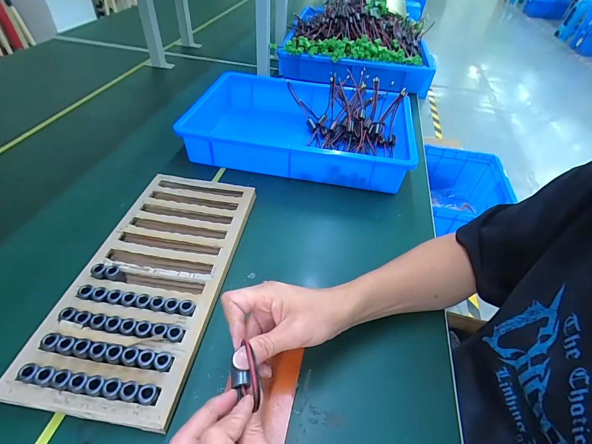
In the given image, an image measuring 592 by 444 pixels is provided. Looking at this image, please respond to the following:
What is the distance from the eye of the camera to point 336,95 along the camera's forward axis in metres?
0.709

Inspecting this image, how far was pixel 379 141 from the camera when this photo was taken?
67.9 centimetres

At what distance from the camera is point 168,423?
0.303 m

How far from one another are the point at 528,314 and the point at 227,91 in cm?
65.3

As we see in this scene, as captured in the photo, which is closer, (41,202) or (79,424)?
(79,424)

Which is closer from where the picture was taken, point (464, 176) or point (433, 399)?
point (433, 399)

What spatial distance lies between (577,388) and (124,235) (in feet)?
1.653

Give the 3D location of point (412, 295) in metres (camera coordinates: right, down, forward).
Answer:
(0.137, 0.087, 0.379)

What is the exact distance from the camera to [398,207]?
55.8 centimetres

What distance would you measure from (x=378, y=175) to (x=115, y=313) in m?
0.437

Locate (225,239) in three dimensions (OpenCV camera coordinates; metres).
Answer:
(-0.101, 0.026, 0.459)

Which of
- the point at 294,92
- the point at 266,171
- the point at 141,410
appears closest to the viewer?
the point at 141,410

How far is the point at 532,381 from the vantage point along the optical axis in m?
0.276

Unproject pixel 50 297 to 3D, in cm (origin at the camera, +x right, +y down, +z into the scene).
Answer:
(-28.8, 8.9, 37.7)

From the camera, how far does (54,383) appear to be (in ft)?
1.020

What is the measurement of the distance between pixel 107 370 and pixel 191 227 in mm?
208

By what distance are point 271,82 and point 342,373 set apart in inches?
23.40

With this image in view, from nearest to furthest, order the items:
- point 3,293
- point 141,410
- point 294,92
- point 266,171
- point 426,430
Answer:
point 141,410 → point 426,430 → point 3,293 → point 266,171 → point 294,92

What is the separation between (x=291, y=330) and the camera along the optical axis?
30.3 cm

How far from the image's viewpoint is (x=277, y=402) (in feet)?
1.086

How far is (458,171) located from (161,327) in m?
1.233

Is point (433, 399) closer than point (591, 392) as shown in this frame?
No

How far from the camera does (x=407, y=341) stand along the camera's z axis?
392 millimetres
